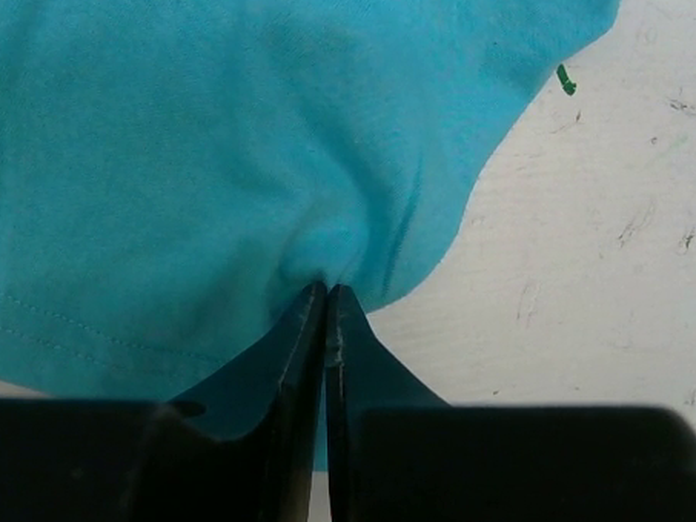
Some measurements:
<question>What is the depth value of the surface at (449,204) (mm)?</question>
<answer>146 mm.</answer>
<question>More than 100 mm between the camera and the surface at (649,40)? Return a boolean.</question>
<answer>True</answer>
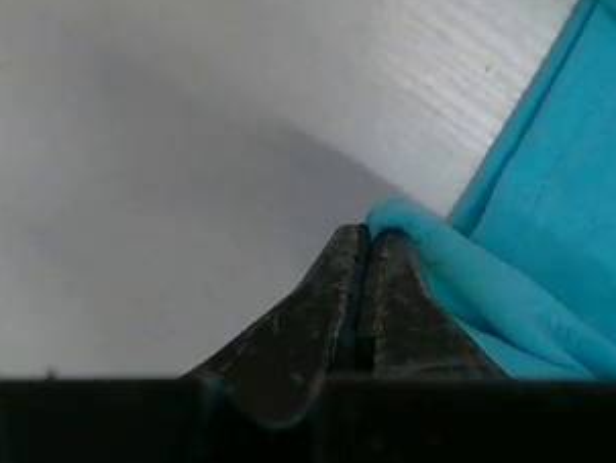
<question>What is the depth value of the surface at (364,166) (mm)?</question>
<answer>195 mm.</answer>
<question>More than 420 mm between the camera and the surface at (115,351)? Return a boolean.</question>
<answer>False</answer>
